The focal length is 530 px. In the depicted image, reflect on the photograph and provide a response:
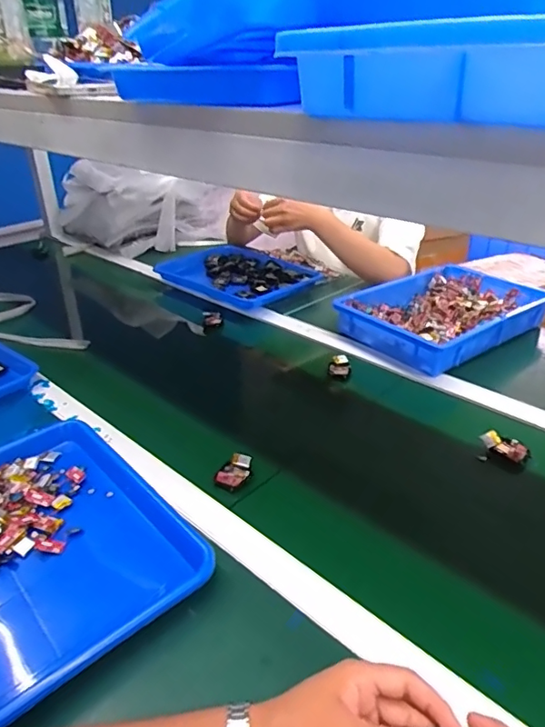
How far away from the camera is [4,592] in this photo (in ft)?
1.672

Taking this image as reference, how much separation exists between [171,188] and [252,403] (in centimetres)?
123.8

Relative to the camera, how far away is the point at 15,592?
0.510 m

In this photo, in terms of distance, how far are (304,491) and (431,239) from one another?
2.161 meters

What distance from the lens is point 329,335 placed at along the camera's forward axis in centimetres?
99.1

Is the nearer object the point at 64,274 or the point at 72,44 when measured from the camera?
the point at 72,44

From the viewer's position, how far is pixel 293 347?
1.227m

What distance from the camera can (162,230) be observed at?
1.345 meters

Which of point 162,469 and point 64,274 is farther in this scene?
point 64,274

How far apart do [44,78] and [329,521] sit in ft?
2.057

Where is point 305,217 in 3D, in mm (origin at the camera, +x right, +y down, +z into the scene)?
(67, -293, 1068)

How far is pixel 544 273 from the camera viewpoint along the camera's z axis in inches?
91.86

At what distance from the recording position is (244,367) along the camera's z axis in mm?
2171

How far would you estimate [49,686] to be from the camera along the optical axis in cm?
41.0

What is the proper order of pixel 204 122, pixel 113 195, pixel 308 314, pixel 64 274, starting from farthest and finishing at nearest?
pixel 64 274 → pixel 113 195 → pixel 308 314 → pixel 204 122

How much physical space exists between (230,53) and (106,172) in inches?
43.37

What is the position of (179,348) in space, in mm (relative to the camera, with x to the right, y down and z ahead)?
(-344, -55, 1960)

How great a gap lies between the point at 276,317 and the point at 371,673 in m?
0.725

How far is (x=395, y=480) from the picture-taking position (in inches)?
50.73

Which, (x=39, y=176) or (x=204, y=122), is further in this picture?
(x=39, y=176)

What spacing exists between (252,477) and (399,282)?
0.583 m

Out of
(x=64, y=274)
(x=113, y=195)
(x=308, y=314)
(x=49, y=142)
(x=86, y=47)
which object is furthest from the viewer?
(x=64, y=274)

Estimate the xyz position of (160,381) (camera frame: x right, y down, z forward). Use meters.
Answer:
(-0.428, 0.068, 2.027)
